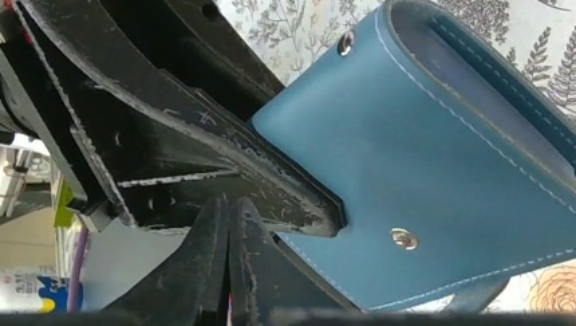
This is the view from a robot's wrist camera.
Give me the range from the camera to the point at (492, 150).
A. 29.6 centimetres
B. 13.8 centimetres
B. 13.8 centimetres
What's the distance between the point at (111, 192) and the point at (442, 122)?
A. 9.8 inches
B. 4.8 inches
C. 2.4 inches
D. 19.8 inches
B. 4.8 inches
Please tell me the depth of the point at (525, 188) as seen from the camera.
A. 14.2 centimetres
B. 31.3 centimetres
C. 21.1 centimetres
A. 14.2 centimetres
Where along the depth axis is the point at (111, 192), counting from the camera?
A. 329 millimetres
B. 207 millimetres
B. 207 millimetres
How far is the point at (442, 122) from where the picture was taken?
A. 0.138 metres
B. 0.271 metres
A. 0.138 metres
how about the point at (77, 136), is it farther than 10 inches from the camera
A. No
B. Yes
A. No
